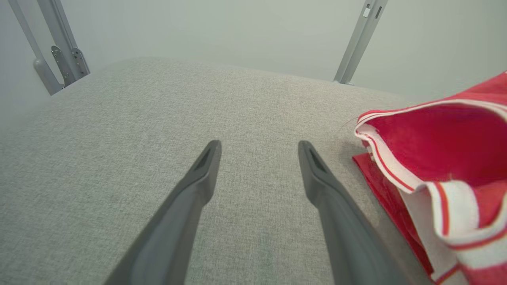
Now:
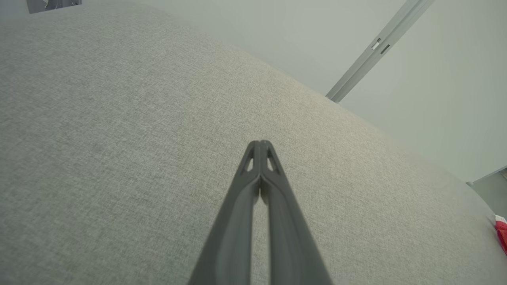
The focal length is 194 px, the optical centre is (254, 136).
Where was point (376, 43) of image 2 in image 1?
[366, 9]
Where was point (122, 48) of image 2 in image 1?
[121, 103]
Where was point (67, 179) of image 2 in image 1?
[93, 233]
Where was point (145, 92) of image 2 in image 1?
[148, 135]
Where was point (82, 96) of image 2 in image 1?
[95, 156]
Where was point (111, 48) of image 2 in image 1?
[112, 106]
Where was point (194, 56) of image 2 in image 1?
[186, 87]
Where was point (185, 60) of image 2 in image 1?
[179, 94]
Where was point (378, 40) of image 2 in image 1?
[368, 6]
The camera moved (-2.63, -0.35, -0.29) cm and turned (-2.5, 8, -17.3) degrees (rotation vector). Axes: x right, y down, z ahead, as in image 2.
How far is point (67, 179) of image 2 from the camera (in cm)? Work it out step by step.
Same point in image 1: (93, 233)
Lens distortion: too large to triangulate
Depth by eye ≈ 11.9 cm
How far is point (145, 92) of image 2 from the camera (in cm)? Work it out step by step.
Same point in image 1: (148, 135)
Lens distortion: small
With the camera's turn undone = (148, 135) rotated by (2.5, -8, 17.3) degrees = (117, 87)
Disparity in x = 117 − 145 = -28 px
Pixels from centre = 117 − 254 = -137 px
Depth = (focal length × move right − pixels from centre × move ahead) / disparity = (194 × (-2.63) − (-137) × (-0.29)) / (-28) = (-510.22 − 39.73) / (-28) = -549.95 / (-28) = 19.6 cm
